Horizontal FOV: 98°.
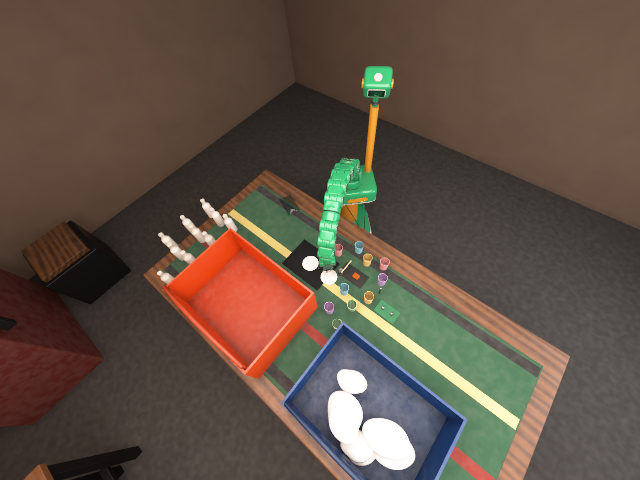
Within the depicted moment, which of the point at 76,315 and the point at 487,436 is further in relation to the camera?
the point at 76,315

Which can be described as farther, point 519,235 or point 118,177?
point 118,177

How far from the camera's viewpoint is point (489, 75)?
102.35 inches

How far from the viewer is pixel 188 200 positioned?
10.724ft

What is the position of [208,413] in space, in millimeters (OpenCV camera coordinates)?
(-868, 1350, 2167)

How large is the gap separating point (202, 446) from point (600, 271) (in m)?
3.656

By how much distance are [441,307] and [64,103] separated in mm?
3389

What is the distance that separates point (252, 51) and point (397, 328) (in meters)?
3.662

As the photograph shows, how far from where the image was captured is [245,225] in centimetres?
209.9

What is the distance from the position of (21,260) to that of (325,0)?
164.23 inches

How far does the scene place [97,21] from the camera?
2.269 metres

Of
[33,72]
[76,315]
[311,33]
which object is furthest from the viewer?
[311,33]

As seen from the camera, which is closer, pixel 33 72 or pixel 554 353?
pixel 554 353

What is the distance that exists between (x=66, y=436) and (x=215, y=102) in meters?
3.548

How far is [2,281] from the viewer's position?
2.205 metres

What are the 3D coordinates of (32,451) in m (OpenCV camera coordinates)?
(-2.189, 1.610, 2.120)

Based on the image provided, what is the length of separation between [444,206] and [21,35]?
3785mm

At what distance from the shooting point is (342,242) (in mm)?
1969

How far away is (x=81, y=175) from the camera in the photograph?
275.6 centimetres

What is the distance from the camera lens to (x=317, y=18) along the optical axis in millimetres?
3327

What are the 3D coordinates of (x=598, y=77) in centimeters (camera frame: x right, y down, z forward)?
(214.5, -125.1, 214.4)

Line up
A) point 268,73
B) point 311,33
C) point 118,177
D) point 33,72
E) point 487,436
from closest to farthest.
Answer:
1. point 487,436
2. point 33,72
3. point 118,177
4. point 311,33
5. point 268,73

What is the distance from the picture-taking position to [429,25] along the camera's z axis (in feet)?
8.623
